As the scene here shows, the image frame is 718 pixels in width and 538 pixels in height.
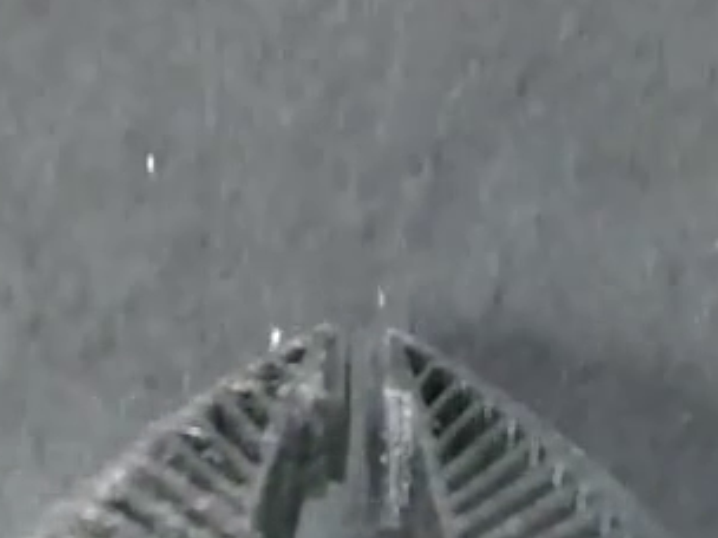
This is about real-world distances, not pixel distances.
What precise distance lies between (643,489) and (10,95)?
93 millimetres

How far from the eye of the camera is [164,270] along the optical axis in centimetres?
13.7

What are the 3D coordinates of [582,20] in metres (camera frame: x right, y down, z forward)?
(0.029, -0.032, 0.135)

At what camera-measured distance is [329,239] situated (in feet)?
0.447

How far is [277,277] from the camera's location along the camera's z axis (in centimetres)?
13.6

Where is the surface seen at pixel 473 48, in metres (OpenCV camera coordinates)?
(0.015, -0.028, 0.136)

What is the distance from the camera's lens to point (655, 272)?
134 mm

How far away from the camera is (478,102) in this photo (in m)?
0.136

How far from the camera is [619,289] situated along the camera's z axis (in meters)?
0.134

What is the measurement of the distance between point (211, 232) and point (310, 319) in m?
0.017

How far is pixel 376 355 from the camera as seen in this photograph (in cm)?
13.4

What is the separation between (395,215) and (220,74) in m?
0.029

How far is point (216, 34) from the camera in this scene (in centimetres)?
13.7

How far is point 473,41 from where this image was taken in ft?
0.446

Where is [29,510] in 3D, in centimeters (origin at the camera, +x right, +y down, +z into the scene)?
(-4.0, 2.9, 13.7)

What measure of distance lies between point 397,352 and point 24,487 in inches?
2.00

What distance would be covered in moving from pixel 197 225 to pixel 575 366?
0.167 feet

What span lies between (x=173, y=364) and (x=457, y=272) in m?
0.037

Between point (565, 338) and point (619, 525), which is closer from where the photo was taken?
point (619, 525)

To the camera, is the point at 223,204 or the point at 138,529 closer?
the point at 138,529

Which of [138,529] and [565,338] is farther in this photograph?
[565,338]
